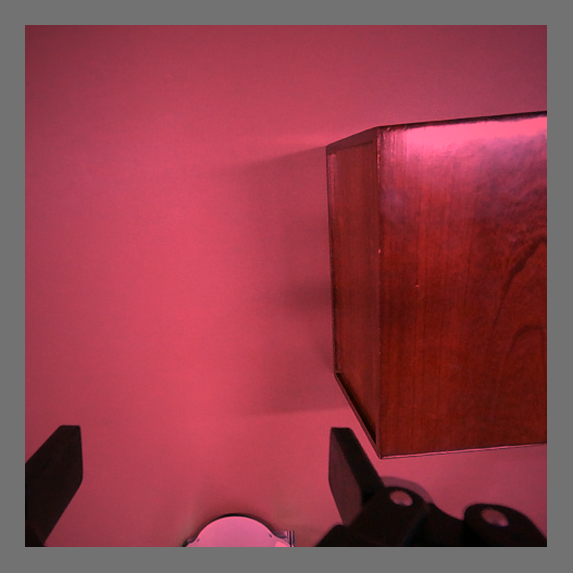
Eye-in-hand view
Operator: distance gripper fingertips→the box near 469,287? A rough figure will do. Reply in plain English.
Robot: Distance is 360 millimeters.
